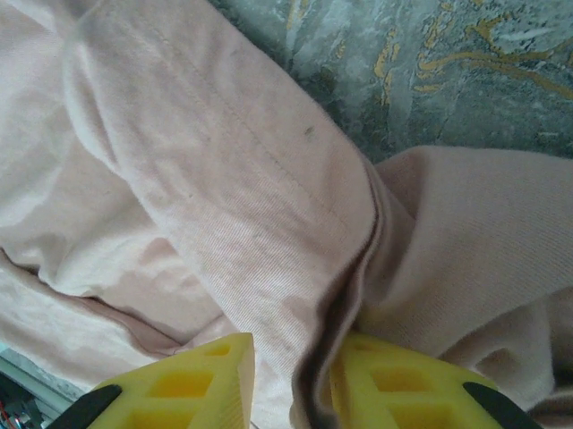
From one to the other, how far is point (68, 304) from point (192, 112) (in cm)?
20.6

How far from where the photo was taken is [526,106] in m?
0.09

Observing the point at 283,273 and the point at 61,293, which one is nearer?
the point at 283,273

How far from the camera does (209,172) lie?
105mm

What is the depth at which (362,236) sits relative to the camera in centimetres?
8.6

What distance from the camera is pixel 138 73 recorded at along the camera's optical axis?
0.370ft

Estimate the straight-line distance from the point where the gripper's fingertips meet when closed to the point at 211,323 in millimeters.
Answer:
109

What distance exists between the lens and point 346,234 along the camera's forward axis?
3.46 inches

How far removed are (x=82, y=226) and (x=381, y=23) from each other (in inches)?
7.73

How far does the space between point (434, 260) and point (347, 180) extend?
29 millimetres

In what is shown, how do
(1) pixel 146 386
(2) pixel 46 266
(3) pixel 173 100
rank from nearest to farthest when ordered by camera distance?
(1) pixel 146 386 < (3) pixel 173 100 < (2) pixel 46 266

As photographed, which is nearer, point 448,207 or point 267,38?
point 448,207

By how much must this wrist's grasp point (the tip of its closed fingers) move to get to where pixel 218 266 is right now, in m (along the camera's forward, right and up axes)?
(0.011, -0.022, 0.020)

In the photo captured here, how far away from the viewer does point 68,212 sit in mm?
212

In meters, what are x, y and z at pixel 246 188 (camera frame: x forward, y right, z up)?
(0.099, -0.012, 0.008)

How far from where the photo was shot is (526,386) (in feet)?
0.29

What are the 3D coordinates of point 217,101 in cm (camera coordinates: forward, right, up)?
(10.4, -2.1, 3.4)

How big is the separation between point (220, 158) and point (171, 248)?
92 mm

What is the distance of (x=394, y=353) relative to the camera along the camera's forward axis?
0.08 m

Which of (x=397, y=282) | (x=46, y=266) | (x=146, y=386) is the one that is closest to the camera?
(x=146, y=386)

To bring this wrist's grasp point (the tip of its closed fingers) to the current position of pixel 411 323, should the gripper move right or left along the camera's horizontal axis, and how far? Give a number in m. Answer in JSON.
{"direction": "right", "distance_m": 0.028}

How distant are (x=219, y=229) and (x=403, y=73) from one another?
0.231 ft

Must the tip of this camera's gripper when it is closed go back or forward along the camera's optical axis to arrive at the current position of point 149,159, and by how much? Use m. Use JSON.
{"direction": "forward", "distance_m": 0.020}

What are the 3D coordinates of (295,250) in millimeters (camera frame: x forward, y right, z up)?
(91, 2, -9)

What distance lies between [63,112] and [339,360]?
0.18 meters

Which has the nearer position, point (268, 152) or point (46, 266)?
point (268, 152)

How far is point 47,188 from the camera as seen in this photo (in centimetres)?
21.3
